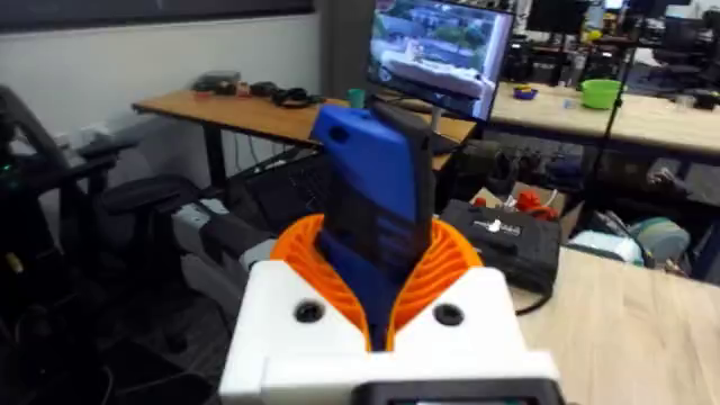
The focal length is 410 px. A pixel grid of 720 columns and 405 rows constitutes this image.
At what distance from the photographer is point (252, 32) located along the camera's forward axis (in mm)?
3030

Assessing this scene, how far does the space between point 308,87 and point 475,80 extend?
8.400ft

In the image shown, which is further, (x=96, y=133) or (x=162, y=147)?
(x=162, y=147)

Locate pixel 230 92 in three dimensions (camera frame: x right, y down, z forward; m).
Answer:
(-0.793, -0.611, 2.422)

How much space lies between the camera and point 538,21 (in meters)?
4.83

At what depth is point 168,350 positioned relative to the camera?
1.87 metres

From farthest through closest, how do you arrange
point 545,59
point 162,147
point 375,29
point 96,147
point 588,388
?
point 545,59
point 162,147
point 96,147
point 375,29
point 588,388

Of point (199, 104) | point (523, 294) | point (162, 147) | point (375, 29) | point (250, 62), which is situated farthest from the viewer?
point (250, 62)

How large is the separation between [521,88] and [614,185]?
0.79 metres

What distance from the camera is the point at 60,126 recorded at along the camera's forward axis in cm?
209.5

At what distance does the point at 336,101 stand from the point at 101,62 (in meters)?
1.26

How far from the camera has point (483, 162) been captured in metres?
2.85

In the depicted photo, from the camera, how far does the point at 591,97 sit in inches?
90.21

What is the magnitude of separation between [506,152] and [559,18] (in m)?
2.70

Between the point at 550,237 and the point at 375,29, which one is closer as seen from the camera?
the point at 550,237

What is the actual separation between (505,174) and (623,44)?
1228mm

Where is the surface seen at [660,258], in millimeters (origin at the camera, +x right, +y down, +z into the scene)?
(736, 153, 1021)

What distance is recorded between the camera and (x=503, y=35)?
134.2cm

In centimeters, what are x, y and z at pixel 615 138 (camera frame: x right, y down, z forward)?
(118.3, -27.2, 193.7)

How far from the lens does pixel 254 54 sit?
3.11 metres

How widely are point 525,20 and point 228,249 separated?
5355 millimetres

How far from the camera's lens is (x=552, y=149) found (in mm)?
3522
